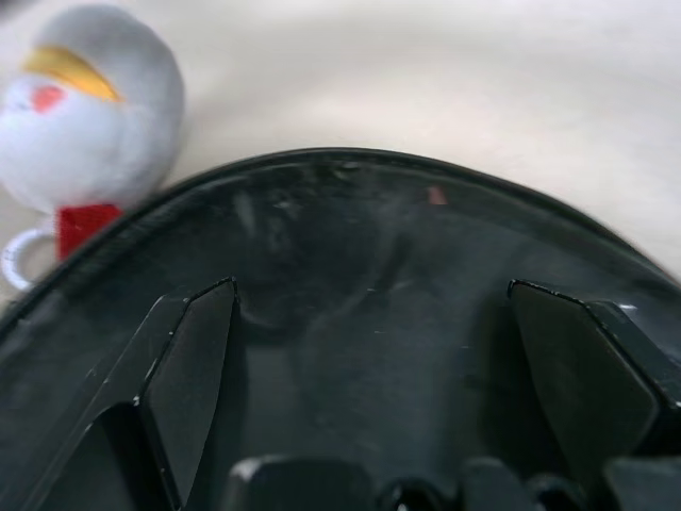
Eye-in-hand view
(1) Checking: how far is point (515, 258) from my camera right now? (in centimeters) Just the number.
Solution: 11.4
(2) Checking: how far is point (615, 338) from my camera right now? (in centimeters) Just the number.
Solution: 6.8
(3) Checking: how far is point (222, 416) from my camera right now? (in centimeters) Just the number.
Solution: 9.2
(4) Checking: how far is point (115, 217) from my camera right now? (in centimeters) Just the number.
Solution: 12.9
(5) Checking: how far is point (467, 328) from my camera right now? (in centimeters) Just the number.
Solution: 10.6
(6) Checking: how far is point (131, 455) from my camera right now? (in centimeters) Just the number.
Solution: 6.0
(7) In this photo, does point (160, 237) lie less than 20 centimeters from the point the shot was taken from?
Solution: yes
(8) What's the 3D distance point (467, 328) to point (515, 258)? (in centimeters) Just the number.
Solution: 2.5
